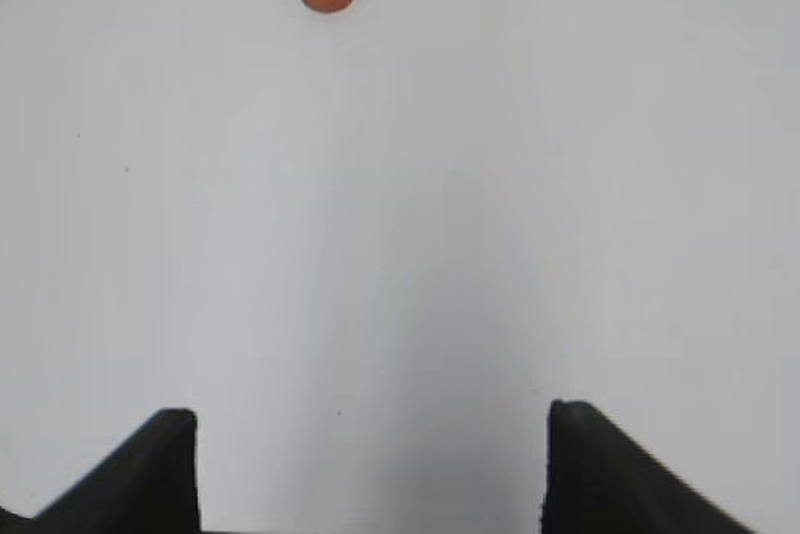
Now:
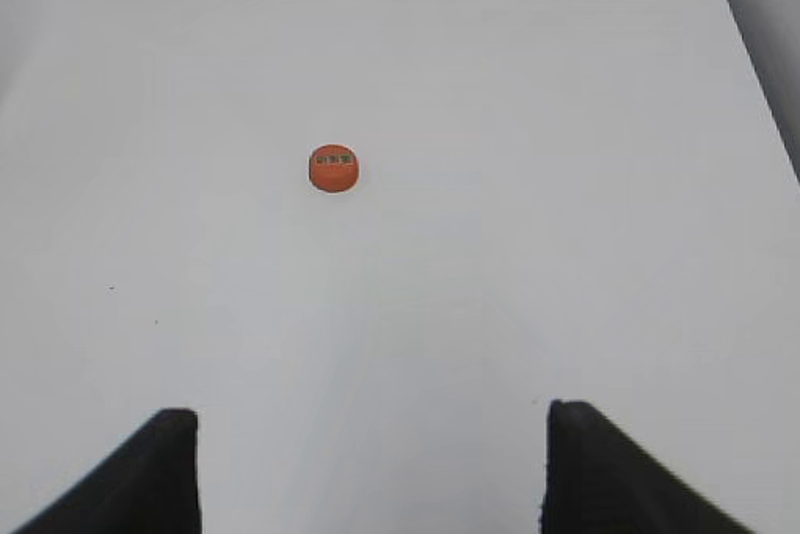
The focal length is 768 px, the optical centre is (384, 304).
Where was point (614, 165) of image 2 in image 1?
out of view
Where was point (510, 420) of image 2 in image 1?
[516, 297]
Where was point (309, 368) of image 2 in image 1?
[300, 236]
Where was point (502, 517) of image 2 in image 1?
[501, 403]
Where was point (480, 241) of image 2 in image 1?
[497, 79]
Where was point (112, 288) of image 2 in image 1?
[74, 135]
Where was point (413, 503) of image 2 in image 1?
[408, 387]
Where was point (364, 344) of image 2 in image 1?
[361, 208]
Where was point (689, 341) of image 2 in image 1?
[721, 206]
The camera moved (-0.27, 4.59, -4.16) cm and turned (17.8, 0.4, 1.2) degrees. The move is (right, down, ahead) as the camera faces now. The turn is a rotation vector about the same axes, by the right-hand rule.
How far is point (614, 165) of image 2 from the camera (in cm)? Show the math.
Same point in image 1: out of view, so can't triangulate
Estimated depth ≈ 48.2 cm
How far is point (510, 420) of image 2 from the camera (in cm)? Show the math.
Same point in image 1: (516, 297)
Lens distortion: small
Corrected for the turn = (516, 297) rotated by (-17.8, -0.4, -1.2) degrees = (519, 540)
Disparity in y = 540 - 420 = 120 px
Pixels from centre = 540 - 304 = 236 px
Depth = (focal length × move down - pixels from centre × move ahead) / disparity = (768 × 4.59 - 236 × (-4.16)) / 120 = (3525.12 - (-981.76)) / 120 = 4506.88 / 120 = 37.6 cm
